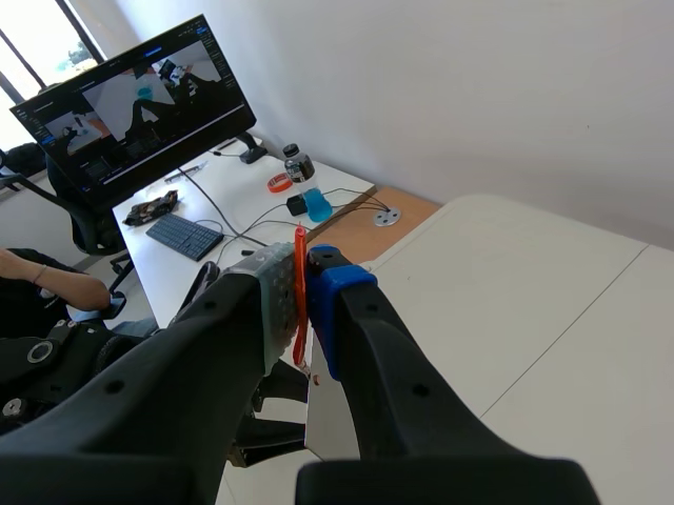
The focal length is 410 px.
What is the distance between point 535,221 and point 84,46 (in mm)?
3429

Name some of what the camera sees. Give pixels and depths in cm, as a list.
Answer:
- thin orange handle (300, 274): 12.4 cm

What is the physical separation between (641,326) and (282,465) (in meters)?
0.397

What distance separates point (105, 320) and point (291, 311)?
1.569 m

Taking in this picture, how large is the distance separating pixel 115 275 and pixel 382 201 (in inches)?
93.86

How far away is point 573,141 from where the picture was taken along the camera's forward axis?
0.641 meters

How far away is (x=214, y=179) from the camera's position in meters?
1.666

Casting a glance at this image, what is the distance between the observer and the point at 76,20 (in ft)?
9.004

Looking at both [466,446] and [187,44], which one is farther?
[187,44]

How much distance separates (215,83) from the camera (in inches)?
52.87

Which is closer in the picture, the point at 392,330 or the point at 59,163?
the point at 392,330

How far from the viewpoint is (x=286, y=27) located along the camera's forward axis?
1.106 m

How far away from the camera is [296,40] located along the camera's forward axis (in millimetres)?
1109

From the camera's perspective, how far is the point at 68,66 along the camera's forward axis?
2889 mm

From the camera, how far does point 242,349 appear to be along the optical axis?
94mm

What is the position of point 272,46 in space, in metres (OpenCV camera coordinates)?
(-0.214, -0.615, 1.236)

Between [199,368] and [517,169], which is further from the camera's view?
[517,169]

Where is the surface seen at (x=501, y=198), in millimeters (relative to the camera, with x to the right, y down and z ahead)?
(244, -80, 633)
